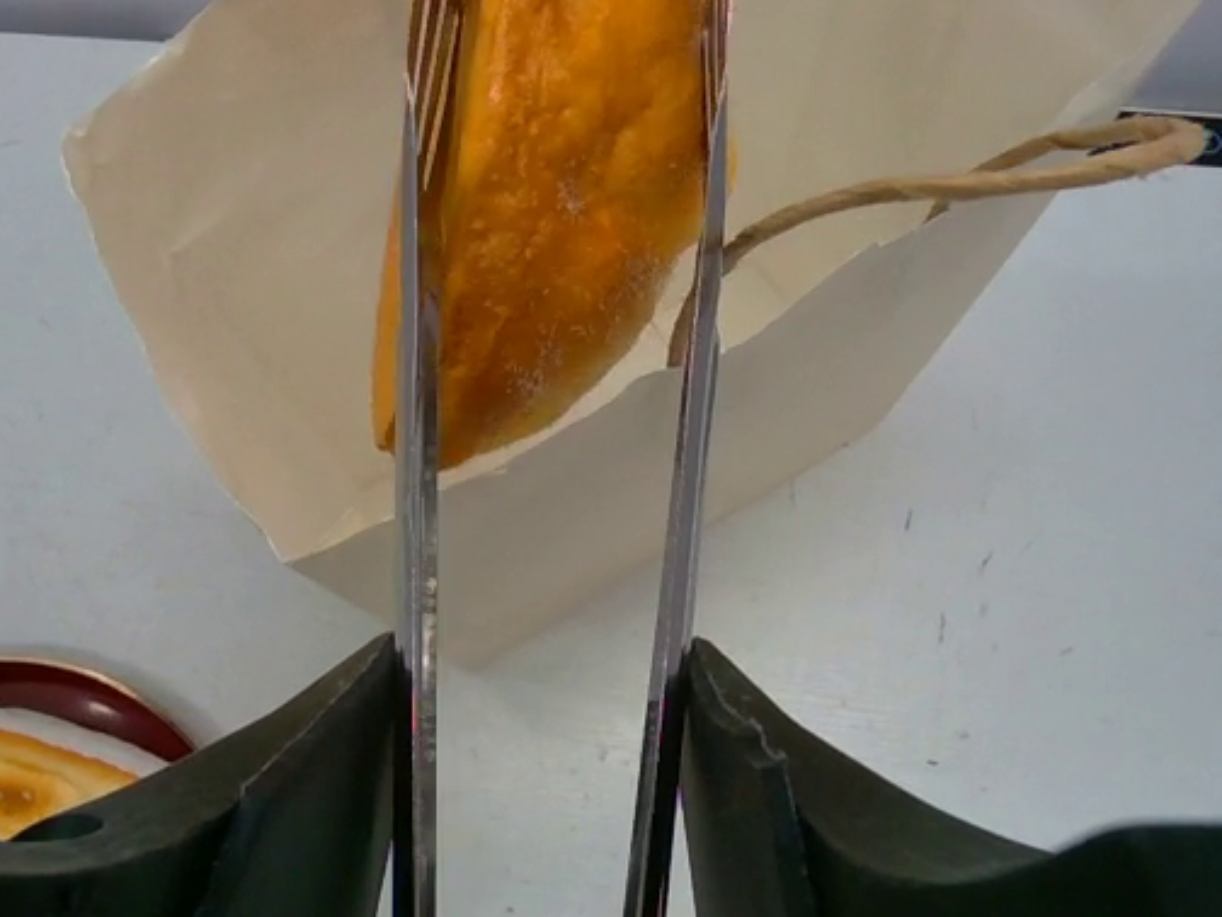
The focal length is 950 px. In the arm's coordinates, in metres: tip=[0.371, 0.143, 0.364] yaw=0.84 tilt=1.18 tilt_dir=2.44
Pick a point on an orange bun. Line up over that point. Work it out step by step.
Orange bun: at (534, 200)
Where the gripper would land: (612, 782)
Error right in the image ≈ -0.002 m
Error up in the image ≈ 0.072 m
Image right, in the arm's axes = (cos(yaw), sin(yaw)) = (cos(0.84), sin(0.84)) = (0.667, 0.745)
Image up, in the arm's axes = (-sin(yaw), cos(yaw)) = (-0.745, 0.667)
Move = error right × image right + error up × image up = -0.002 × (0.667, 0.745) + 0.072 × (-0.745, 0.667) = (-0.055, 0.047) m
Goal = tip + move = (0.371, 0.143) + (-0.055, 0.047) = (0.316, 0.190) m
Length of the move = √((-0.055)² + 0.047²) = 0.072 m
Lined up to begin with (within 0.02 m)? 0.072 ≥ 0.02, so no
